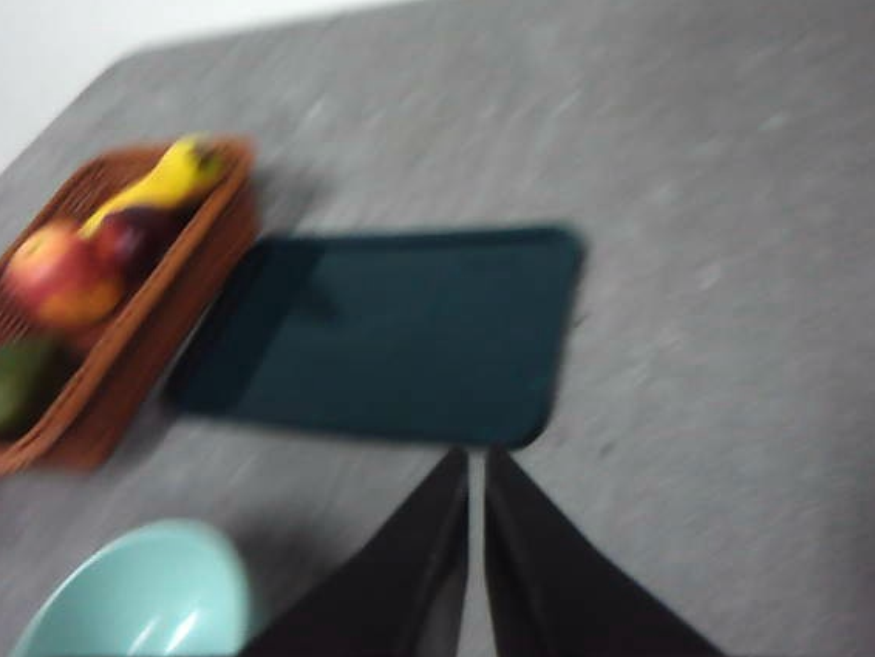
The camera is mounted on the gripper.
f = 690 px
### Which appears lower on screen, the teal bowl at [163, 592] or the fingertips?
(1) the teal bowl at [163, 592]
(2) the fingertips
(1) the teal bowl at [163, 592]

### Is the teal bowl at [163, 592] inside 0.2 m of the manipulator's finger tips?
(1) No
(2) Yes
(1) No

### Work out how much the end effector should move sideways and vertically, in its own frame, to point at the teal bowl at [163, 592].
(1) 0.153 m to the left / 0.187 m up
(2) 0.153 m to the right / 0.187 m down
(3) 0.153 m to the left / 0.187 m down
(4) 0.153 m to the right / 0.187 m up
(3) 0.153 m to the left / 0.187 m down

